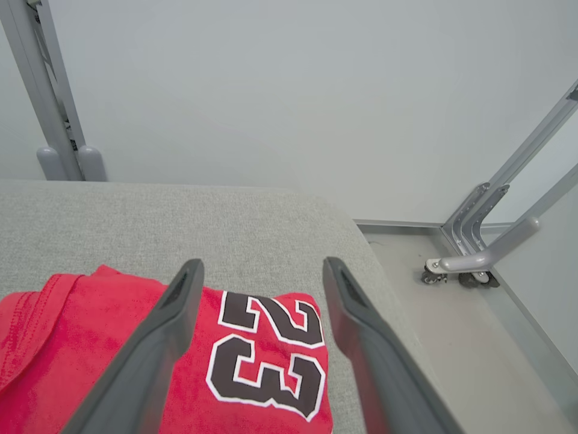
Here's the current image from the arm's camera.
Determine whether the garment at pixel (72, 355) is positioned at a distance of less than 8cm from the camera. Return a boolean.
False
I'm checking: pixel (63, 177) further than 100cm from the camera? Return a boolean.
False
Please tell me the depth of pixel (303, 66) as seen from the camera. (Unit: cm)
53.6cm.
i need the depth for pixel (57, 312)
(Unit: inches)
6.4in.
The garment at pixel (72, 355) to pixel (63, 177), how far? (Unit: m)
0.549m.
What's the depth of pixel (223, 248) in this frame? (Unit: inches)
11.3in.
